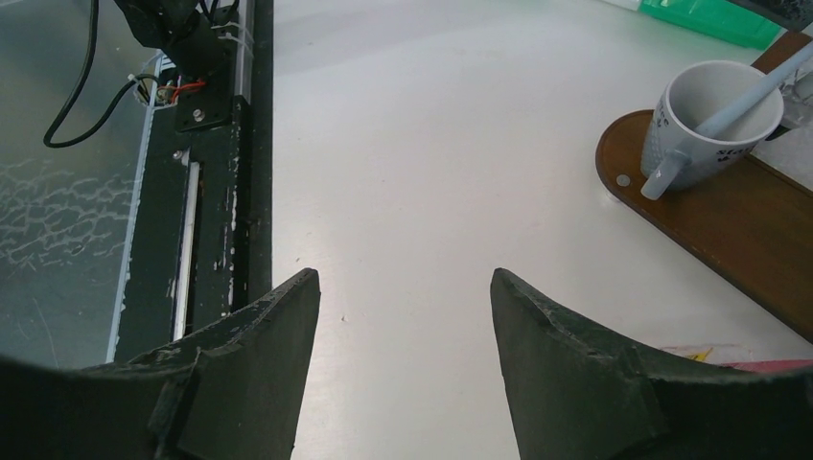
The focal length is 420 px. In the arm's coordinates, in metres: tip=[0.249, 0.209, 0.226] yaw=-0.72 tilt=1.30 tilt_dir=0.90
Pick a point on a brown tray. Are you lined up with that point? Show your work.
Brown tray: pixel (737, 219)
Spot straight below the gripper: (457, 350)
Gap right in the picture ≈ 0.229 m
Gap up in the picture ≈ 0.092 m
Picture right, in the arm's axes = (cos(yaw), sin(yaw)) = (cos(-0.72), sin(-0.72)) = (0.752, -0.659)
Picture up, in the arm's axes = (-sin(yaw), cos(yaw)) = (0.659, 0.752)
Move = gap right × picture right + gap up × picture up = 0.229 × (0.752, -0.659) + 0.092 × (0.659, 0.752) = (0.233, -0.082) m
Goal = tip + move = (0.249, 0.209) + (0.233, -0.082) = (0.482, 0.127) m
Length of the move = √(0.233² + (-0.082)²) = 0.247 m
Lined up (within 0.02 m)? 0.247 ≥ 0.02, so no
